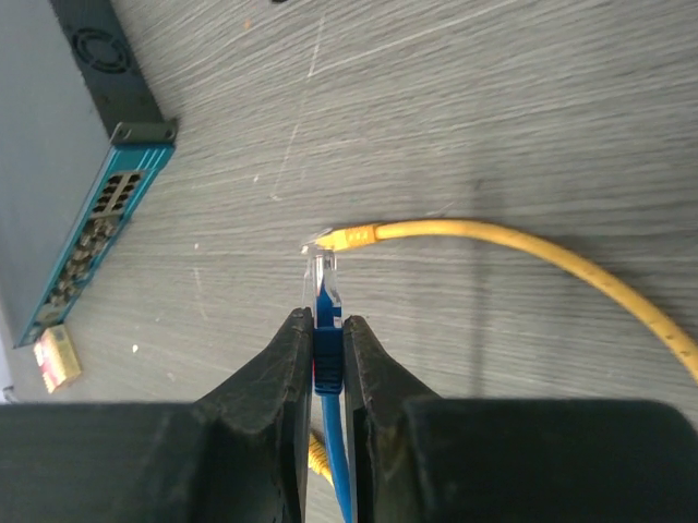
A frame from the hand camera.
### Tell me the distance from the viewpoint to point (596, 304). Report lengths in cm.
16.4

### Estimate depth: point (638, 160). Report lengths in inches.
5.8

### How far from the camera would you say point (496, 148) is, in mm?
176

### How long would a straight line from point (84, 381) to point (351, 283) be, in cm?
47.3

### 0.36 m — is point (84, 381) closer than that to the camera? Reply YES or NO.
NO

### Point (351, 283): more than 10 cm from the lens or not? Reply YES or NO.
YES

